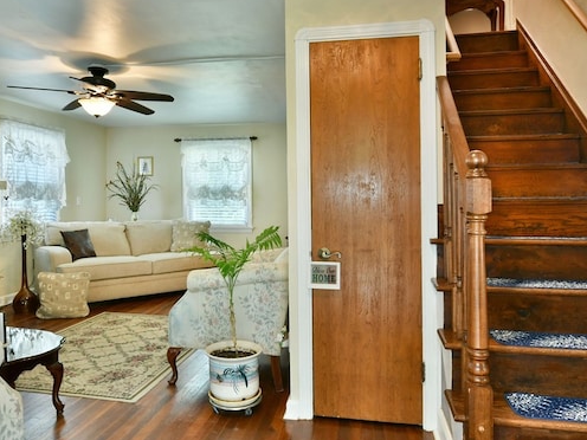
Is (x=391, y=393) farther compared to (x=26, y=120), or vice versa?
(x=26, y=120)

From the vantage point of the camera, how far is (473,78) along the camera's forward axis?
3294 mm

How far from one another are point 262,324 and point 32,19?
2590 mm

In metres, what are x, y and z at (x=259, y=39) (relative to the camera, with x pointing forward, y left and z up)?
(3.30, 0.27, 1.41)

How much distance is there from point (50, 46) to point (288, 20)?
209cm

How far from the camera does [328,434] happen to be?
91.2 inches

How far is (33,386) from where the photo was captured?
9.10ft

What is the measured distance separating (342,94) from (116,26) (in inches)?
68.8

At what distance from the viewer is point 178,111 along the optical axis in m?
5.81

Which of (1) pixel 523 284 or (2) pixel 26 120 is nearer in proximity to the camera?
(1) pixel 523 284

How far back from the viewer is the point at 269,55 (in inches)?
144

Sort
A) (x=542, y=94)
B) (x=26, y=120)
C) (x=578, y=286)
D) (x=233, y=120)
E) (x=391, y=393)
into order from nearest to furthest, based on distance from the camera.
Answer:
(x=578, y=286) → (x=391, y=393) → (x=542, y=94) → (x=26, y=120) → (x=233, y=120)

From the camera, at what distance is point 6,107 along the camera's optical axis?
4969 mm

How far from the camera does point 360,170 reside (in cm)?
245

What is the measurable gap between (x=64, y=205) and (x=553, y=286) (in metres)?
5.93

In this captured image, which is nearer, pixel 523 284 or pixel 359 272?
pixel 523 284

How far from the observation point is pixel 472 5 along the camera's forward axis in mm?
4178

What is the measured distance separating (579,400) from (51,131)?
20.3 feet

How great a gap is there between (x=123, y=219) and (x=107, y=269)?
7.03 feet

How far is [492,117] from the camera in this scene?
2.93 meters

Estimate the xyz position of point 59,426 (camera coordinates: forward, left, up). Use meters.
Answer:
(2.29, 1.30, -1.15)

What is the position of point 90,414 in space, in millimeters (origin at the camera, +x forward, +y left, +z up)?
(2432, 1196, -1146)

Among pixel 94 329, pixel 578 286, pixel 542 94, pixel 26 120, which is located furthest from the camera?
pixel 26 120
